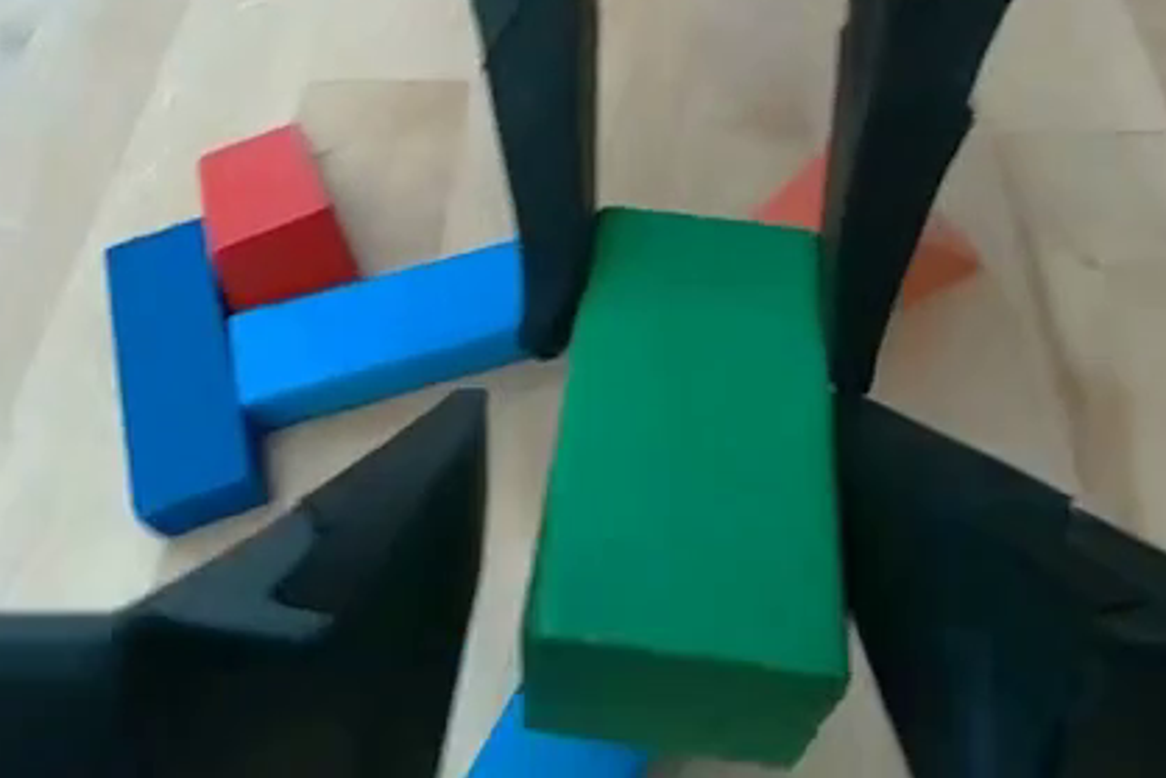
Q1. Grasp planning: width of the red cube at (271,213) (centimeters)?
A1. I'd put it at 2.9 centimeters.

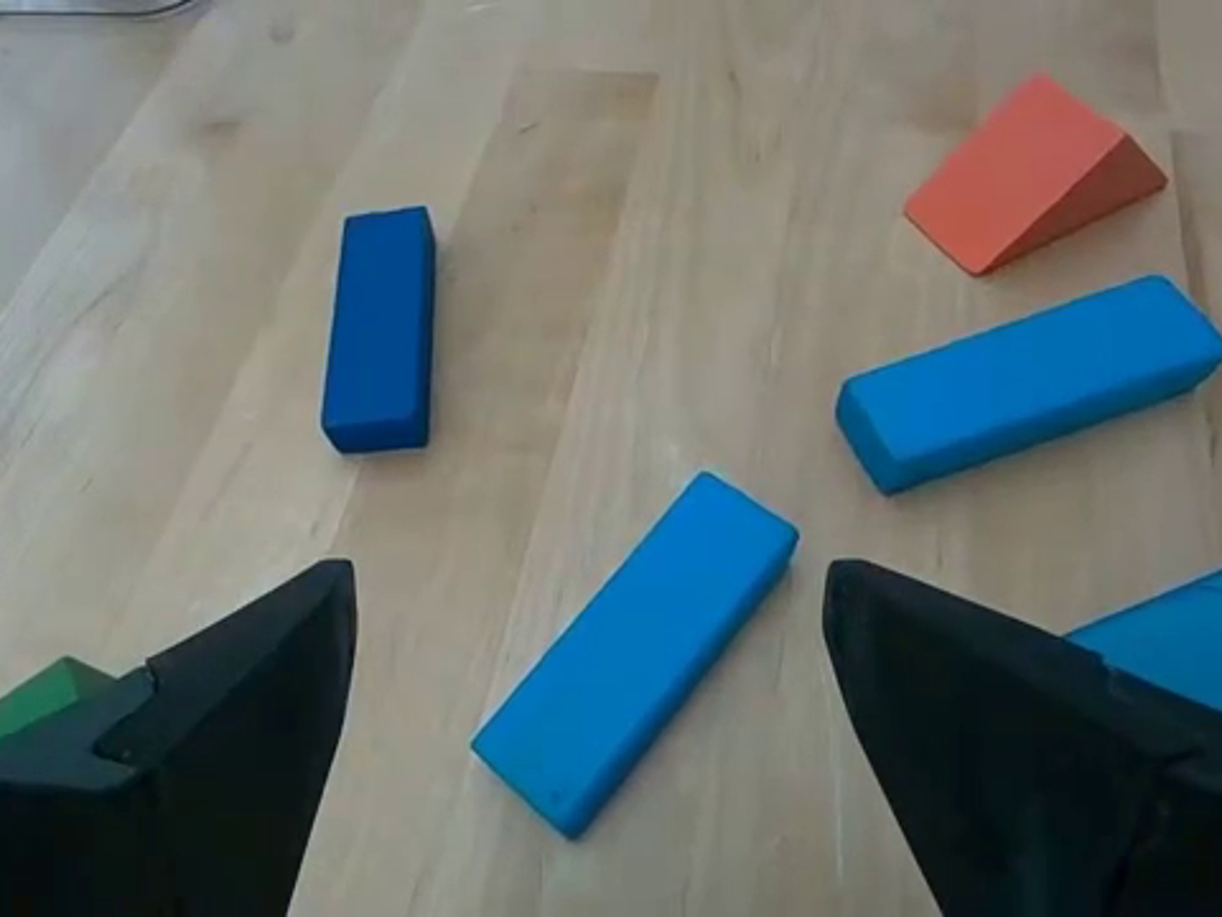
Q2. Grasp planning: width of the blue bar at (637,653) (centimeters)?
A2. I'd put it at 2.5 centimeters.

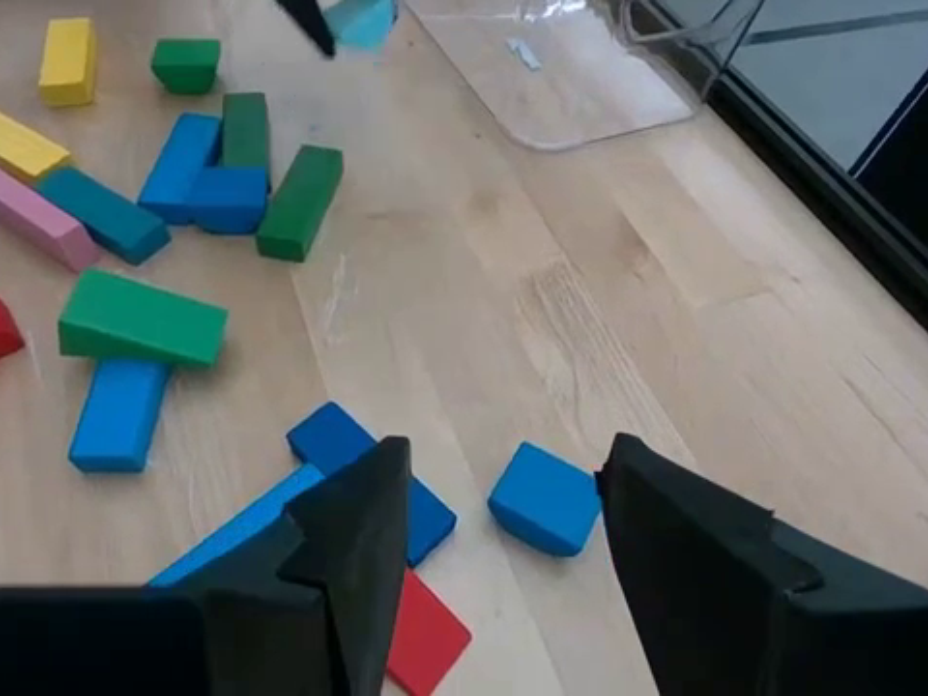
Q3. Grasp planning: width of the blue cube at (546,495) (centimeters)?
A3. I'd put it at 3.9 centimeters.

